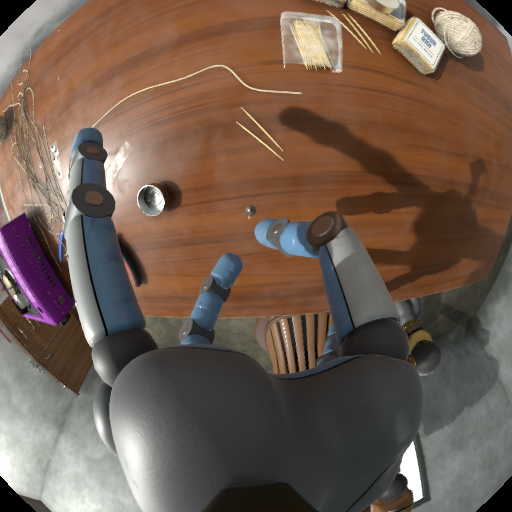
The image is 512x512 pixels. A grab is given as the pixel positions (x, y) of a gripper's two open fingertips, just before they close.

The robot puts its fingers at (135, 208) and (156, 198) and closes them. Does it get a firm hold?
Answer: Yes

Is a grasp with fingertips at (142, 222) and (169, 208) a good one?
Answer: No

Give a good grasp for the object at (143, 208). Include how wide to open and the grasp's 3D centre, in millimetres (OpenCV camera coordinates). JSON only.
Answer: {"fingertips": [[138, 209], [153, 199]], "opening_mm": 28, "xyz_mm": [-138, -65, 224]}

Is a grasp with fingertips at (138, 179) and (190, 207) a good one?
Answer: No

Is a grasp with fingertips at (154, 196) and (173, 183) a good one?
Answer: Yes

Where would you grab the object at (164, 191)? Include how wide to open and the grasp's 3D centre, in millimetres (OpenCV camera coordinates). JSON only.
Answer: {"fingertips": [[156, 197], [173, 186]], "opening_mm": 28, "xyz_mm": [-108, -76, 216]}

